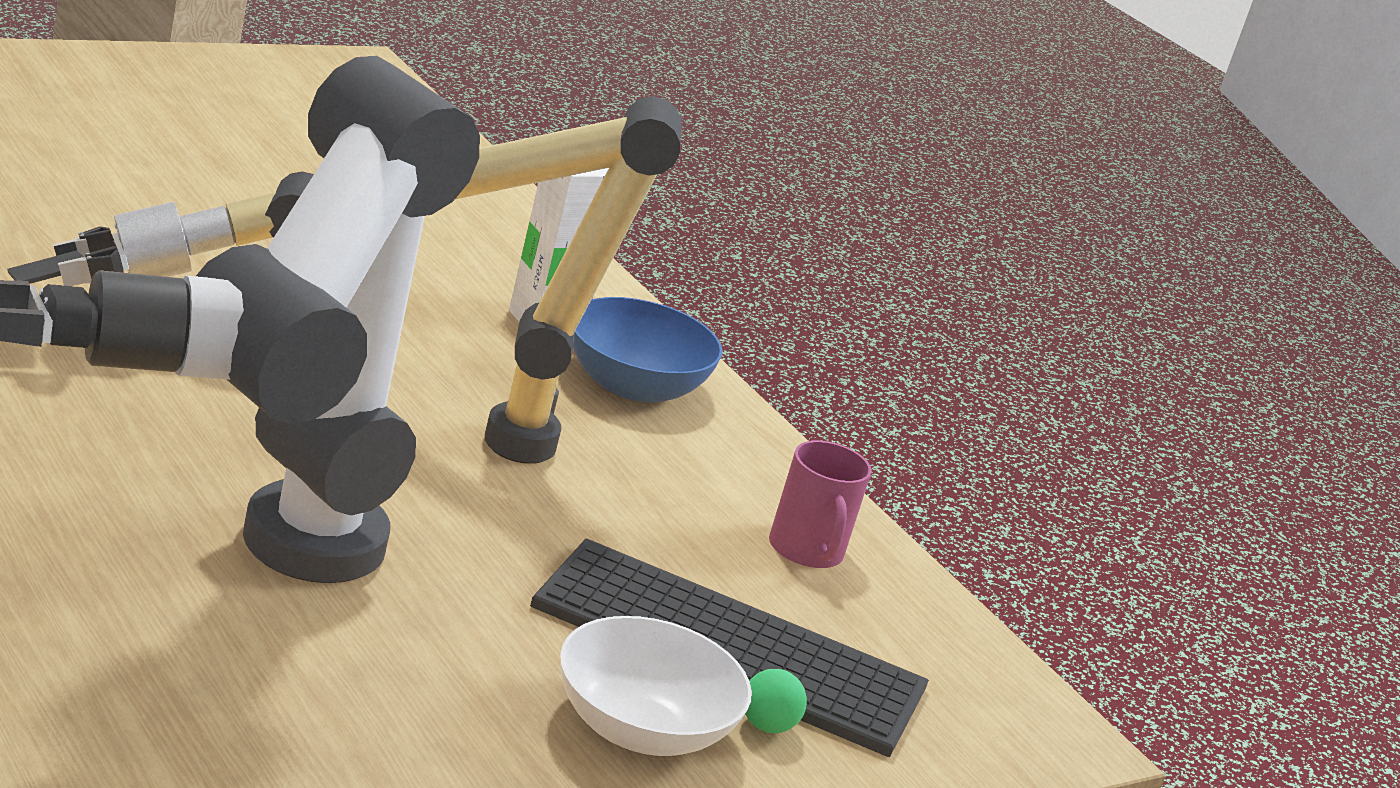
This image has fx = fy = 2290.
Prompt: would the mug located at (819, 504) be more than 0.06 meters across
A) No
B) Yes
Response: B) Yes

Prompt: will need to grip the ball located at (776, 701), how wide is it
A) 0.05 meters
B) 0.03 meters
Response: A) 0.05 meters

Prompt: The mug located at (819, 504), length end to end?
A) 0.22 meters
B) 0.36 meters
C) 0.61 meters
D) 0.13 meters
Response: D) 0.13 meters

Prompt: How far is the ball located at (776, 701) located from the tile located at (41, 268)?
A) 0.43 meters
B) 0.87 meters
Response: B) 0.87 meters

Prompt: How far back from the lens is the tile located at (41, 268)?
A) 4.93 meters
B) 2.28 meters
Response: B) 2.28 meters

